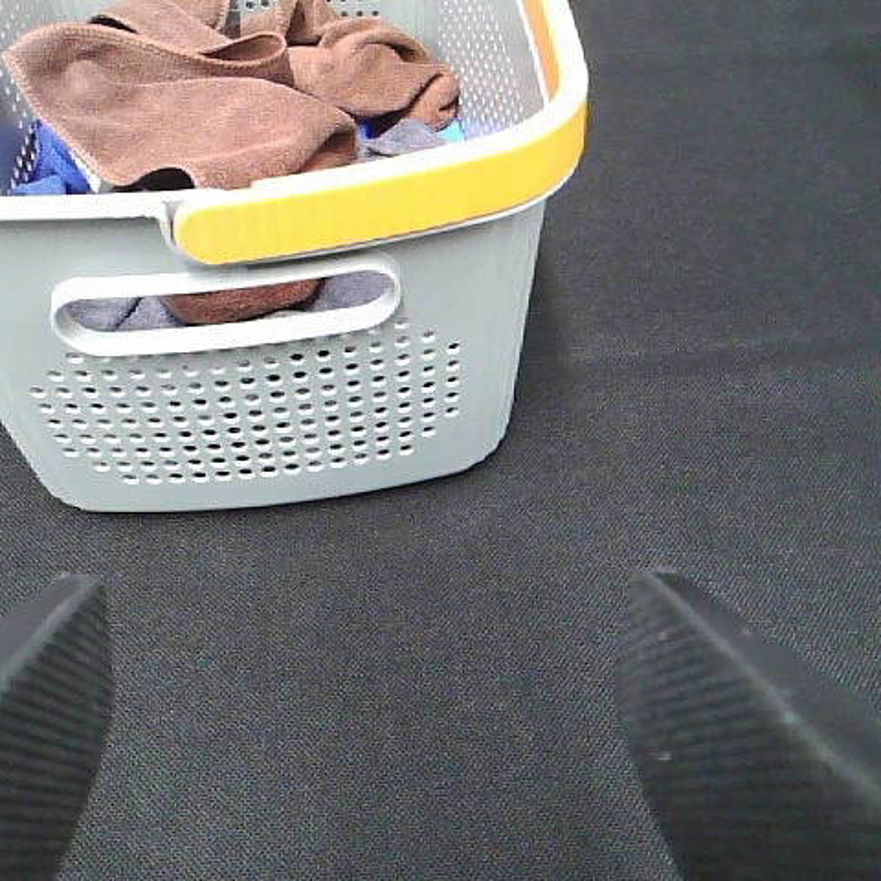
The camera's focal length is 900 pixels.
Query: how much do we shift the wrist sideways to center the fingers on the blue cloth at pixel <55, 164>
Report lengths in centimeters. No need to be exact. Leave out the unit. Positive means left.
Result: 16
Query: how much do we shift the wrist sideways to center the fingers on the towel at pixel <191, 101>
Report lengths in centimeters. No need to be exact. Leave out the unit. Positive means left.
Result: 8
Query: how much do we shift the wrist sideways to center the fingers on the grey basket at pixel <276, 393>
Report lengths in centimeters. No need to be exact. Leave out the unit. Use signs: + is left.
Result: 3
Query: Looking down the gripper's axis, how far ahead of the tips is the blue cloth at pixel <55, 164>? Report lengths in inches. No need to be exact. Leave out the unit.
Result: 16
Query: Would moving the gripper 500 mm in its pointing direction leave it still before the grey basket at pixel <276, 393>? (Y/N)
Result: N
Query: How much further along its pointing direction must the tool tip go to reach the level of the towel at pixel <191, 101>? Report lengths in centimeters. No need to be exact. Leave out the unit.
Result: 37
